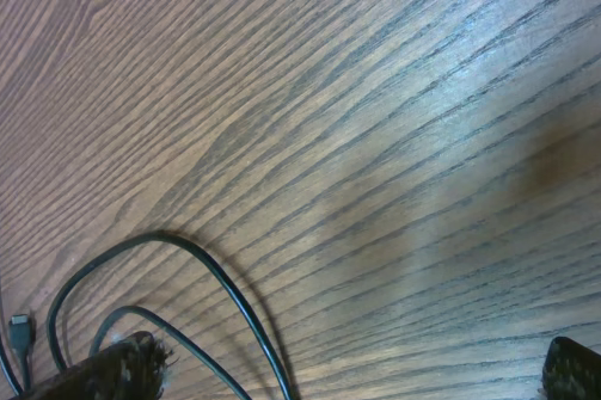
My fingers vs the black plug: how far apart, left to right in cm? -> 24.4 to the left
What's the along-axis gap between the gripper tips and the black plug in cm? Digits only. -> 14.4
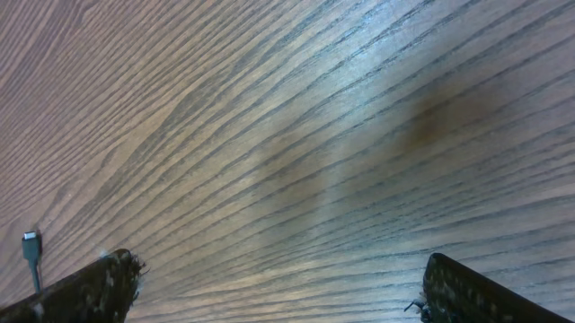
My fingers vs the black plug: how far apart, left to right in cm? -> 24.3 to the left
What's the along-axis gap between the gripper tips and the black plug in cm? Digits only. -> 14.5
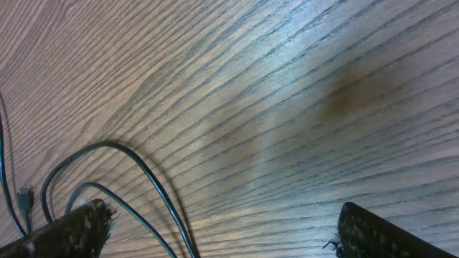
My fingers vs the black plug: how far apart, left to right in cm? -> 24.4 to the left
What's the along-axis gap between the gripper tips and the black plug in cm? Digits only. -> 14.5
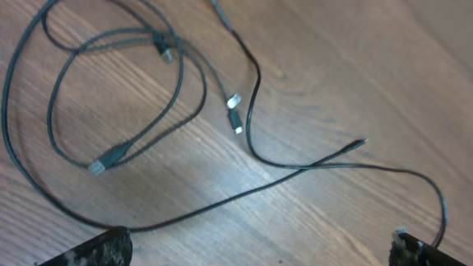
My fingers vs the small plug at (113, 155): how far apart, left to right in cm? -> 16.4 to the left
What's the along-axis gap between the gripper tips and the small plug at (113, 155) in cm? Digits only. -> 18.7
